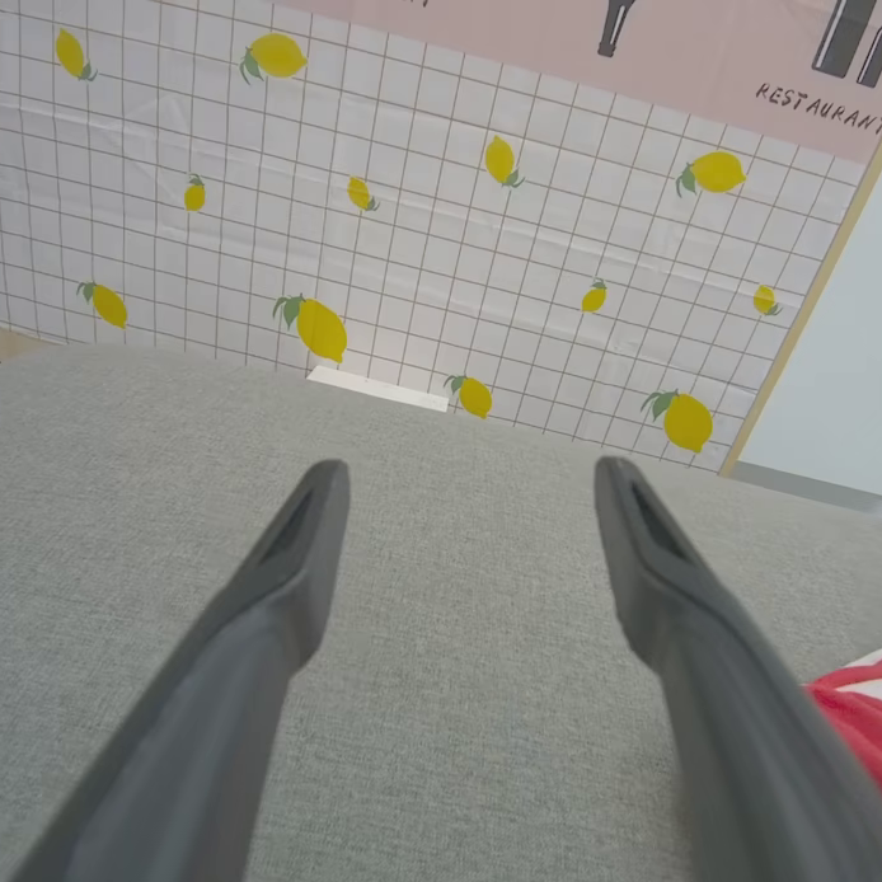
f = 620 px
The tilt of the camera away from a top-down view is 60°.
